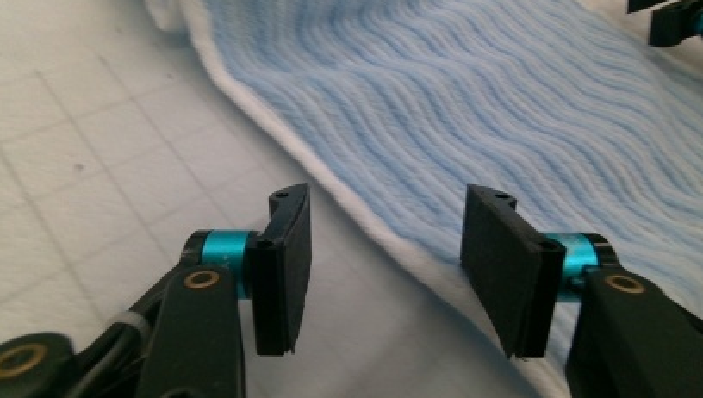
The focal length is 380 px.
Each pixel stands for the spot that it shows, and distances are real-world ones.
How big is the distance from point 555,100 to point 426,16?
0.264 feet

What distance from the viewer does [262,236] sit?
0.07 m

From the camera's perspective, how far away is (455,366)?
107mm

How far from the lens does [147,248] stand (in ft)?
0.34

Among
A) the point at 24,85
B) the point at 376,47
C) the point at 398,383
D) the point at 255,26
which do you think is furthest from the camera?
the point at 376,47

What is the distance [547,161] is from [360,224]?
0.09 m

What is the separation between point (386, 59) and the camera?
0.565 ft

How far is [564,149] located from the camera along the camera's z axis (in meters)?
0.17

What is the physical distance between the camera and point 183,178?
11.8 centimetres

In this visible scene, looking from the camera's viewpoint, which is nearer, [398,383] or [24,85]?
[398,383]

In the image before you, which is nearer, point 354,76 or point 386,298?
point 386,298

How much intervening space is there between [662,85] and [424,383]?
0.24 m

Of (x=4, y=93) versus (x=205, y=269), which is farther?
(x=4, y=93)

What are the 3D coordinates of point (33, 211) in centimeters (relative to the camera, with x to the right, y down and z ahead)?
(-8.8, 0.3, 10.2)

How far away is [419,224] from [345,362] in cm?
5.2

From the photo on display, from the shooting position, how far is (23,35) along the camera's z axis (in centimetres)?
13.4

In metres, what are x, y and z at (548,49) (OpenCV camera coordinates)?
(0.114, -0.087, 0.215)

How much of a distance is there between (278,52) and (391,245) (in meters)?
0.10

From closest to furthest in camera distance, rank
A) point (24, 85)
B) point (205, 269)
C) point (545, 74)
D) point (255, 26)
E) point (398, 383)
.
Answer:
point (205, 269), point (398, 383), point (24, 85), point (255, 26), point (545, 74)

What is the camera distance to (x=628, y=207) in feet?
0.53

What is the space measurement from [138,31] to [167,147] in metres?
0.06

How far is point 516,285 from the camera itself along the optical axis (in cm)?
7.5

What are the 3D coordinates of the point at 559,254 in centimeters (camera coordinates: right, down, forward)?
(3.8, 1.0, 6.8)
